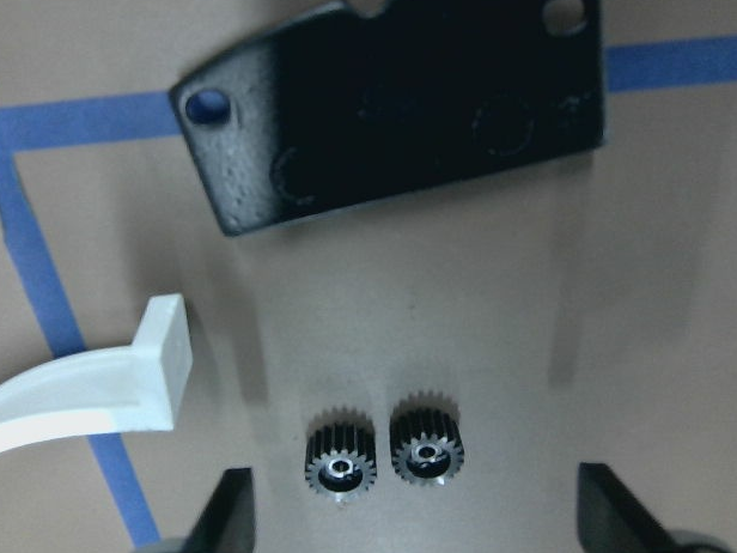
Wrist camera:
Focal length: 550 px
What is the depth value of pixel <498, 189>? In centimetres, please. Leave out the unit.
13.6
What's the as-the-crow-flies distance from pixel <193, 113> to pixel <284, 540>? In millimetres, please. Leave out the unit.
146
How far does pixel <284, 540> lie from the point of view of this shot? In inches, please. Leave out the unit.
7.5
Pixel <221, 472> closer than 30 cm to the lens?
yes
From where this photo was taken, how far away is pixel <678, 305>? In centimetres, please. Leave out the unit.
15.4
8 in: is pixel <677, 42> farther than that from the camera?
no
